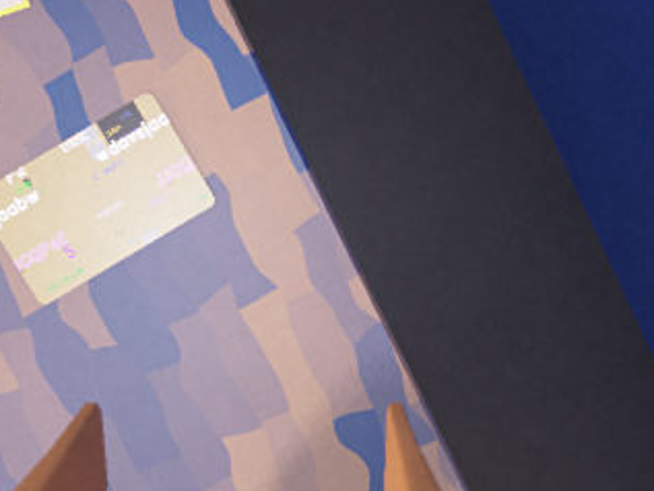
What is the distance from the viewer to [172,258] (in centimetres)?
41.0

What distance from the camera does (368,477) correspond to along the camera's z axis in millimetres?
413

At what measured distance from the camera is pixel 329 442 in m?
0.41

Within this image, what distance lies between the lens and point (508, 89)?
1.35m

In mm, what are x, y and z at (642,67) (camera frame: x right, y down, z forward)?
(310, -174, 960)

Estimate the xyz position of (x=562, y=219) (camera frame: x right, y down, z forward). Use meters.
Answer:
(0.330, -0.035, 1.357)

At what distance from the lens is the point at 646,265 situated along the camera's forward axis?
47.75 inches

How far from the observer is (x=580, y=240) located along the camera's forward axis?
1.36 m

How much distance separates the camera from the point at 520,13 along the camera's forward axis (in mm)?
1242

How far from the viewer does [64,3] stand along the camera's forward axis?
0.41 metres

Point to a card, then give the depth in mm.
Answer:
[95, 199], 408 mm
